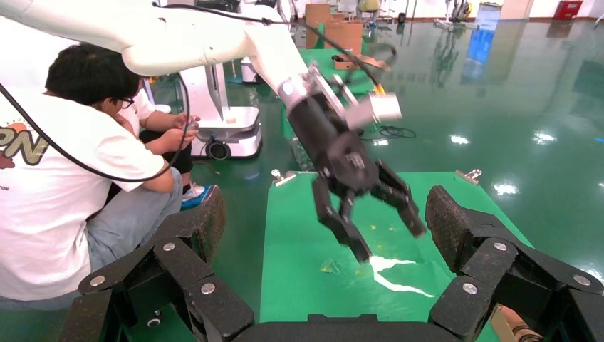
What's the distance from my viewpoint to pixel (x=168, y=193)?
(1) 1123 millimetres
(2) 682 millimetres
1
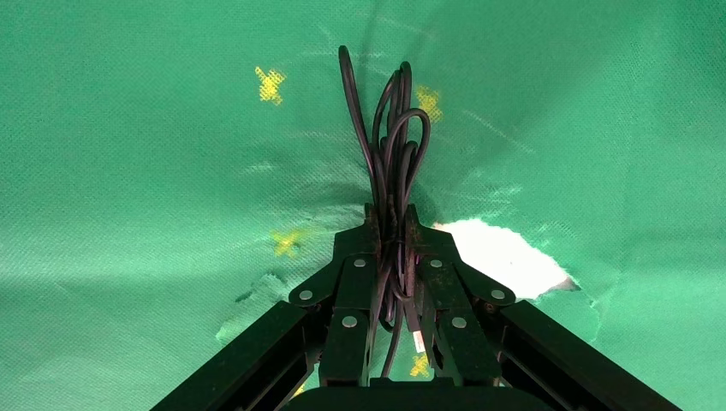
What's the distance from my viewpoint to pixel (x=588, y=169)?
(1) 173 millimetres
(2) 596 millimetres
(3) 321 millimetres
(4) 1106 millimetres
1
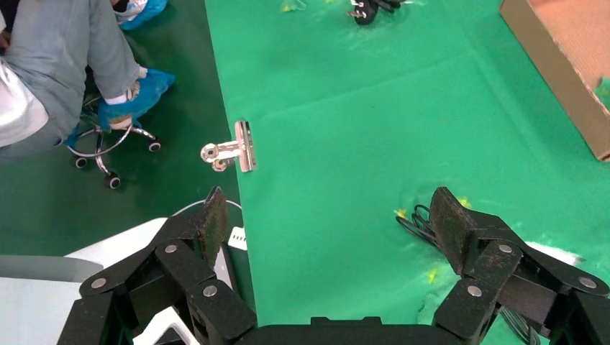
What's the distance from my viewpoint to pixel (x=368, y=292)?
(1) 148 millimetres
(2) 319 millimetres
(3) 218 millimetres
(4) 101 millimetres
2
